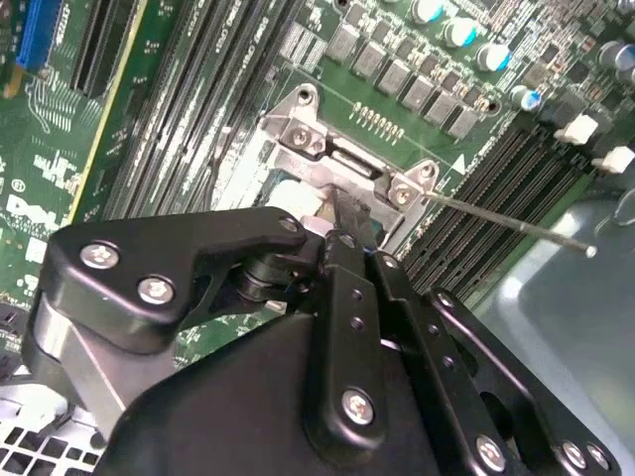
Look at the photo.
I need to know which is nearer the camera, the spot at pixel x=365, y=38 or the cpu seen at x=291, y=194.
spot at pixel x=365, y=38

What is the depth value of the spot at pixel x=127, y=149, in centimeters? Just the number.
15.0

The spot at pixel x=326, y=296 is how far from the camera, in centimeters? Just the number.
8.9

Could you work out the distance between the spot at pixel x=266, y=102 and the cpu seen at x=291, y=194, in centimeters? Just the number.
3.6

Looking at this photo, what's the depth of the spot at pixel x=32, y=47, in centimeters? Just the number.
12.7

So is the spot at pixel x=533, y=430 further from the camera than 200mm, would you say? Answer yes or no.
no

